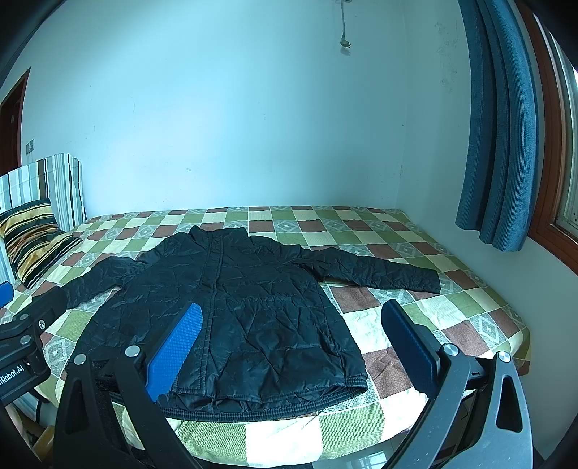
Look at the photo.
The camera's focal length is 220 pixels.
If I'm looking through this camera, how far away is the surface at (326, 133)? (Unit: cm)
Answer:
101.8 centimeters.
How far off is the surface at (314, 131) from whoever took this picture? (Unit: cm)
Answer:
100.8 centimeters.
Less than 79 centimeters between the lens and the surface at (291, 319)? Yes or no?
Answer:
Yes.
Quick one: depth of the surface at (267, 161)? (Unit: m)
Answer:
1.047 meters.
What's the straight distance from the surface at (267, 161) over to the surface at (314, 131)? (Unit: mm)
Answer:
286 millimeters.
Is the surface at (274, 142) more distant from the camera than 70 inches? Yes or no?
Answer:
No.
